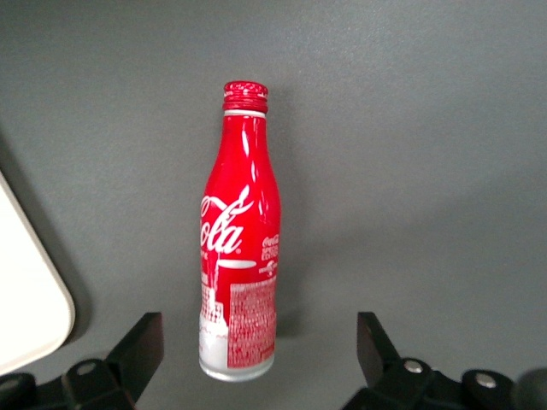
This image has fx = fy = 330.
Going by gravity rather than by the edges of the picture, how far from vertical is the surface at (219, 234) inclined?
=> 72 degrees
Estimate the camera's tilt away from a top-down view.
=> 6 degrees
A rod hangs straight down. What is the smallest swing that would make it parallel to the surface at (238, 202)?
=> 80 degrees
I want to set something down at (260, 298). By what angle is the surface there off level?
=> 39 degrees
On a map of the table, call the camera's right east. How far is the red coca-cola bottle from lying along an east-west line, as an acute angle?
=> 88 degrees
